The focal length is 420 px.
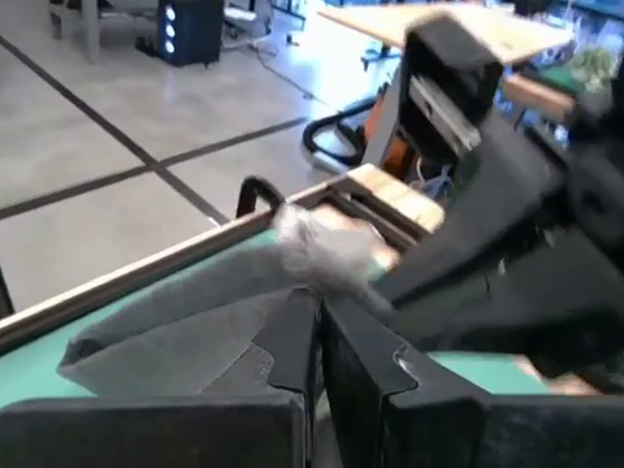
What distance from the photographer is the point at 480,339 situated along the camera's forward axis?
130 mm

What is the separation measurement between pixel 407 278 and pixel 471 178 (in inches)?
1.59

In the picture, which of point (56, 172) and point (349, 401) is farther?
point (56, 172)

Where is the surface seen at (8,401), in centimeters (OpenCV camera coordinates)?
(-30.0, 16.5, 38.7)

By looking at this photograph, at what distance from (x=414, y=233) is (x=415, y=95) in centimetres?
55.5

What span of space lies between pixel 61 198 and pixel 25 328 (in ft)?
5.86

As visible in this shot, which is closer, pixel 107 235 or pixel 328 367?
pixel 328 367

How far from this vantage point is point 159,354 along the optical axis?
0.478 ft

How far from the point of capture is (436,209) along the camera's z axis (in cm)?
80.8

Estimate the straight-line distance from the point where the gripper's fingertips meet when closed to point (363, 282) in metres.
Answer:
0.03

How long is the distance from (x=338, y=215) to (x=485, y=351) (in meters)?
0.60

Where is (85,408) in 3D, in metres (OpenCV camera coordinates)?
(-0.019, 0.015, 0.033)

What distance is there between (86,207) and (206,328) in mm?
2089

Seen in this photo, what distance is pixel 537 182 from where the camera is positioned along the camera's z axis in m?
0.13

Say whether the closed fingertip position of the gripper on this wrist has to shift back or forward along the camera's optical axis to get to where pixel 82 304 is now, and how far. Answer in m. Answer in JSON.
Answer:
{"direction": "forward", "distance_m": 0.361}

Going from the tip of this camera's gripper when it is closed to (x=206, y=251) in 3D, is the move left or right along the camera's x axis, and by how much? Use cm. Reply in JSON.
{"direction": "left", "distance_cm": 15.2}

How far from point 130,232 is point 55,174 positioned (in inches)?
24.12

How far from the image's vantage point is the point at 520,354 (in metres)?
0.14

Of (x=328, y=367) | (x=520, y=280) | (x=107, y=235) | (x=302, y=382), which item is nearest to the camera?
(x=302, y=382)

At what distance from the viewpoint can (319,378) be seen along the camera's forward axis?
9.3 cm

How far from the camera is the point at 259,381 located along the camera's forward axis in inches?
2.41

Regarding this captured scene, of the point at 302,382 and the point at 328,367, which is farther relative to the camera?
the point at 328,367

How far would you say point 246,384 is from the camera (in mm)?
60

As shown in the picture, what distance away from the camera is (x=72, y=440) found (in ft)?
0.11

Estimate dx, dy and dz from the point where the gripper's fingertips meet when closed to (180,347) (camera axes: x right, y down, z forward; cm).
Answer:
(-4.7, 2.0, 3.4)

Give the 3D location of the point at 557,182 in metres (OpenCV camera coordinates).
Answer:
(0.074, -0.016, 0.134)

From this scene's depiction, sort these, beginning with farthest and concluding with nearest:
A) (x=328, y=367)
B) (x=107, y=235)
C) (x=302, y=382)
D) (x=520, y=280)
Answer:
1. (x=107, y=235)
2. (x=520, y=280)
3. (x=328, y=367)
4. (x=302, y=382)
